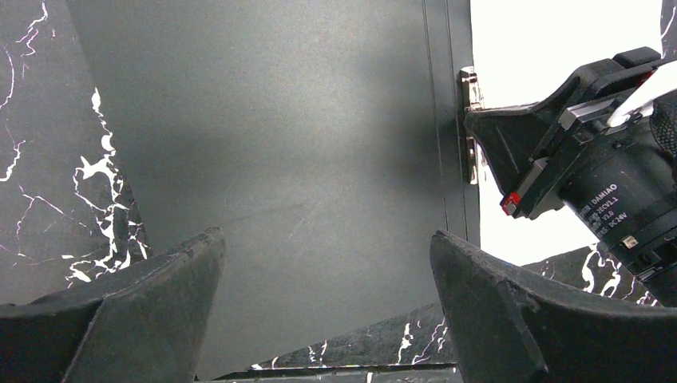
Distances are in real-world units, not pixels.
- pixel (392, 362) ↔ pixel (423, 101) distance: 24 centimeters
- pixel (504, 293) camera range: 9 centimeters
- depth reading for pixel (627, 96): 16 centimeters
- viewer distance to pixel (392, 362): 33 centimeters
- pixel (29, 52) range from camera: 20 centimeters
- pixel (423, 101) depth from viewpoint: 28 centimeters
- farthest of pixel (367, 280) and pixel (593, 187): pixel (367, 280)
- pixel (29, 52) / pixel (367, 280) distance: 28 centimeters
